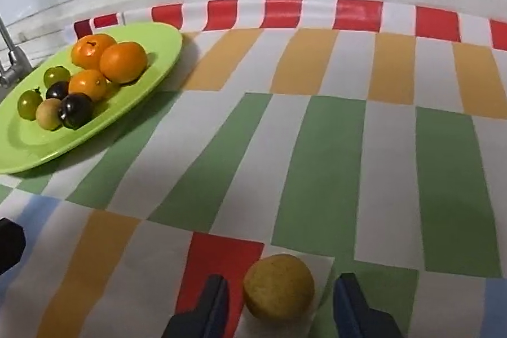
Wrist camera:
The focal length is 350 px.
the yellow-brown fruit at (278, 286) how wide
2.6 centimetres

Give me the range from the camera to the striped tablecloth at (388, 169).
17.5 centimetres

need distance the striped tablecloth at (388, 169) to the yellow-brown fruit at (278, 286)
9.3 centimetres

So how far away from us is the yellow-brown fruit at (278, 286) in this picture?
11.6 centimetres

